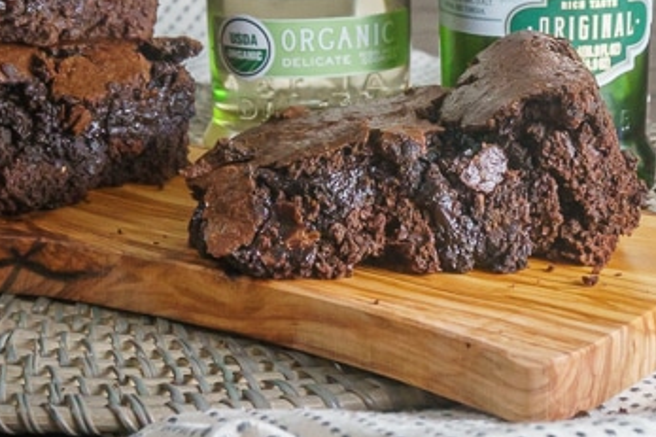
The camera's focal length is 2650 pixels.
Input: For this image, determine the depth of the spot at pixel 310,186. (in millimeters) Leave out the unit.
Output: 759
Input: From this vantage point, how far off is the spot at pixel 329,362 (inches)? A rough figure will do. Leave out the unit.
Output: 30
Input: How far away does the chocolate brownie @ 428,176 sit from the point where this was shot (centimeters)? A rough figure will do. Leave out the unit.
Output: 76
